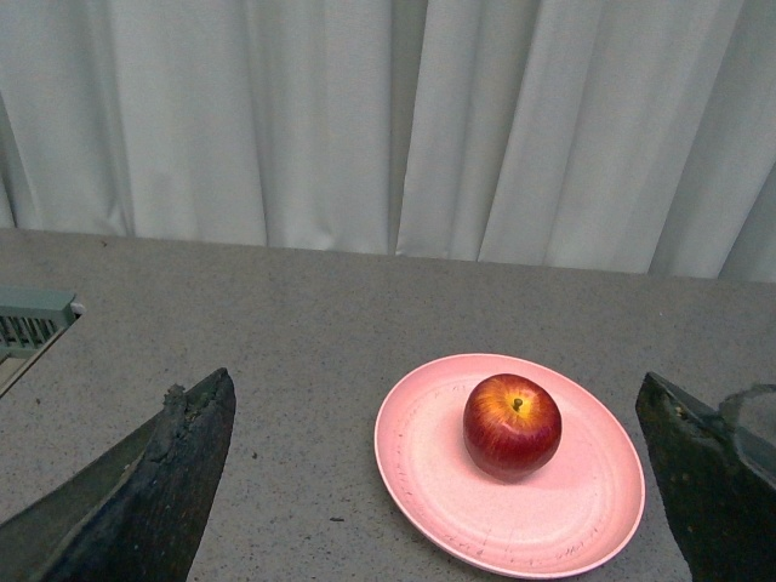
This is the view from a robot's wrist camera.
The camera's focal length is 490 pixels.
Quick one: in the hand's frame, is the apple at x=513, y=427 up or down from the tool line, and how far? Answer in a sentence.
Go 8.1 in down.

left or right of the gripper, the apple at x=513, y=427? Tell me briefly.
Going by the photo, right.

How far ahead of the fingertips is the apple at x=513, y=427, measured along the gripper's pointing direction? Tell me briefly.
Approximately 7.7 in.

